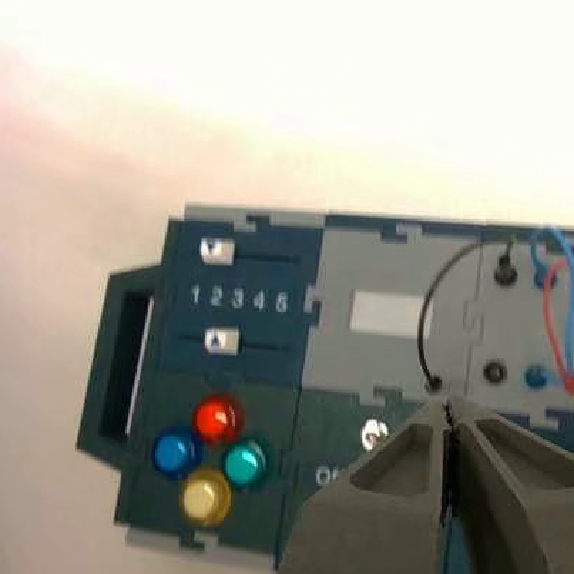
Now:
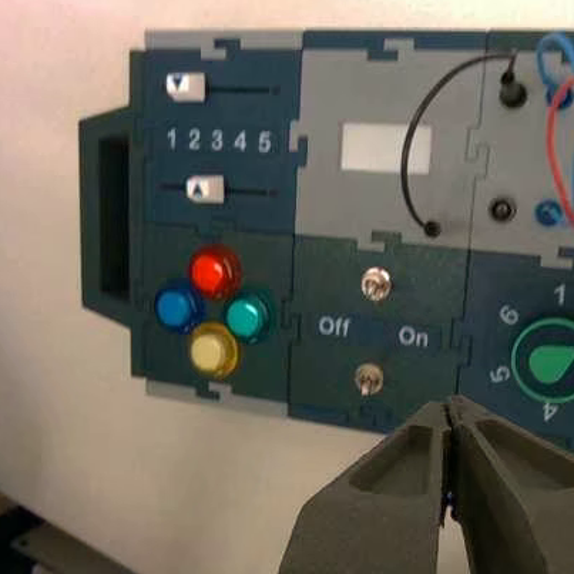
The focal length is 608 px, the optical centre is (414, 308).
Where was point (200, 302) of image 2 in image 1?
[199, 448]
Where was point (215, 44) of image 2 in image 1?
[247, 219]
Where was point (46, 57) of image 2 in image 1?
[78, 219]
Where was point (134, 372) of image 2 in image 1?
[117, 518]
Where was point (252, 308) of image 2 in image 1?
[251, 456]
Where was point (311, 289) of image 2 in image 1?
[311, 440]
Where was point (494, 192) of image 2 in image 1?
[488, 357]
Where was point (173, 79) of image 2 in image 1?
[207, 244]
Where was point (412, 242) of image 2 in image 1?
[411, 399]
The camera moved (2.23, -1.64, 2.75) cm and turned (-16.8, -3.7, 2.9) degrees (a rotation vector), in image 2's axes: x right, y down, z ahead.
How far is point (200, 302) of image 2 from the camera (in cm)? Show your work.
In image 1: (199, 448)
Lens distortion: small
Without the rotation = (199, 448) rotated by (16.8, 3.7, -2.9) degrees = (250, 276)
Shift in x = 250 − 200 = 50 px
Pixels from centre = 250 − 414 = -164 px
Depth = (focal length × move right − pixels from centre × move ahead) / shift = (608 × 2.23 − (-164) × 2.75) / 50 = (1355.84 − (-451)) / 50 = 1806.84 / 50 = 36.1 cm
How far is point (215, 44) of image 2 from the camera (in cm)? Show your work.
In image 1: (247, 219)
Lens distortion: small
Without the rotation = (247, 219) rotated by (16.8, 3.7, -2.9) degrees = (267, 35)
Shift in x = 267 − 215 = 52 px
Pixels from centre = 267 − 414 = -147 px
Depth = (focal length × move right − pixels from centre × move ahead) / shift = (608 × 2.23 − (-147) × 2.75) / 52 = (1355.84 − (-404.25)) / 52 = 1760.09 / 52 = 33.8 cm
